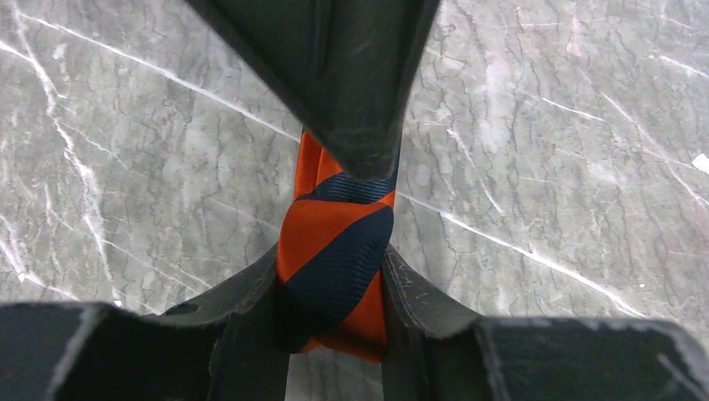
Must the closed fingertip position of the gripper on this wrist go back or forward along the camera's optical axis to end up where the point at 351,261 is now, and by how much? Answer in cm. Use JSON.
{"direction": "back", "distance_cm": 4.7}

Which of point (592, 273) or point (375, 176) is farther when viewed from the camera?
point (592, 273)

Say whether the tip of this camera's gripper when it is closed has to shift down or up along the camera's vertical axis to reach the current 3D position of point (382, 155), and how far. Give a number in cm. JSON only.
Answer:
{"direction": "up", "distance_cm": 3.0}

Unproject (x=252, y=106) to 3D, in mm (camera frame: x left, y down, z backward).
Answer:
(48, -46, -171)

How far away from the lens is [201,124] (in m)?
0.17

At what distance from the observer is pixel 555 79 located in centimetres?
17.8

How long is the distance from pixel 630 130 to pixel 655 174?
0.02 meters

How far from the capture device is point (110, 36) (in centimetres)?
17.9

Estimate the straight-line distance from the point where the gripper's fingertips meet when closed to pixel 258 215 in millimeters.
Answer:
38

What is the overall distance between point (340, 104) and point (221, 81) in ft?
0.36

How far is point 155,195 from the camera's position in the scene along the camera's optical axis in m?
0.16

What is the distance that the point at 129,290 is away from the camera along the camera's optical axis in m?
0.15

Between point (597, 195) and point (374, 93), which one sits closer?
point (374, 93)

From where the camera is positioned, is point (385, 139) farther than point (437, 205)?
No

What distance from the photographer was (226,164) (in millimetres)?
164

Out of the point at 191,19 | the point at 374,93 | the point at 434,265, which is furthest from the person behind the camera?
the point at 191,19

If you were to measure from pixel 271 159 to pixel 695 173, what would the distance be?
0.649 feet

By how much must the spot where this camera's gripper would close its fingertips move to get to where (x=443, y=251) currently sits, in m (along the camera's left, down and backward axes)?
(-0.045, 0.004, -0.007)

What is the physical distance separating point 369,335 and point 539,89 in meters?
0.15

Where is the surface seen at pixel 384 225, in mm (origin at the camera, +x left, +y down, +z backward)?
(-10, 7, -115)

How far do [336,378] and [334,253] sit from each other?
69 millimetres

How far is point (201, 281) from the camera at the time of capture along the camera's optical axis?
15.1cm

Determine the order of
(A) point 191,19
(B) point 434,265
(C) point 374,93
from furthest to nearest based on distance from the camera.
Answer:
1. (A) point 191,19
2. (B) point 434,265
3. (C) point 374,93

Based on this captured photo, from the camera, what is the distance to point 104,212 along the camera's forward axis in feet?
0.52

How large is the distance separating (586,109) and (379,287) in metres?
0.14

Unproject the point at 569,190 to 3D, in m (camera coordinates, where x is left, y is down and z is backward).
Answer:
(-0.099, -0.006, -0.164)

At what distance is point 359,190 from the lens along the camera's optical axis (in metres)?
0.12
